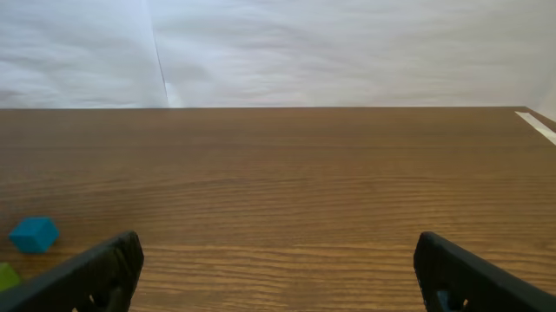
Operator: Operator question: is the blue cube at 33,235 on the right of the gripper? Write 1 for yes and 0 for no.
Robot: 0
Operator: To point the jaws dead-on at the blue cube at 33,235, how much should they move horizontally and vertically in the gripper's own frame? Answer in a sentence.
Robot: To center the blue cube at 33,235 on the tool axis, the gripper moves 25.7 centimetres to the left and 13.6 centimetres down.
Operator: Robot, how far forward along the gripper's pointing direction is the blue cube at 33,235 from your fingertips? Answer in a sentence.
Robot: Projected onto the approach axis, the distance from the fingertips to the blue cube at 33,235 comes to 14.3 centimetres.
